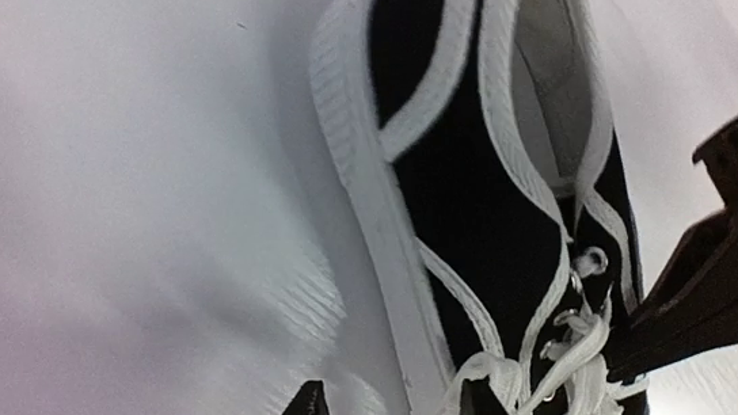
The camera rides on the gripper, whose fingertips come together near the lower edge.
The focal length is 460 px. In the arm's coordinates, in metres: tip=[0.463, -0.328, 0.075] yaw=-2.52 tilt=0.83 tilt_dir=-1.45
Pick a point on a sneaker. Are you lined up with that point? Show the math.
Sneaker: pixel (479, 172)
Spot straight below the gripper: (312, 360)
Error right in the image ≈ 0.023 m
Error up in the image ≈ 0.055 m
Image right, in the arm's axes = (cos(yaw), sin(yaw)) = (cos(-2.52), sin(-2.52)) = (-0.813, -0.582)
Image up, in the arm's axes = (-sin(yaw), cos(yaw)) = (0.582, -0.813)
Move = error right · image right + error up · image up = 0.023 · (-0.813, -0.582) + 0.055 · (0.582, -0.813) = (0.013, -0.058) m
New position = tip + move = (0.463, -0.328) + (0.013, -0.058) = (0.476, -0.386) m
Length of the move = √(0.013² + (-0.058)²) = 0.059 m
Lined up (within 0.02 m)? 0.059 ≥ 0.02, so no
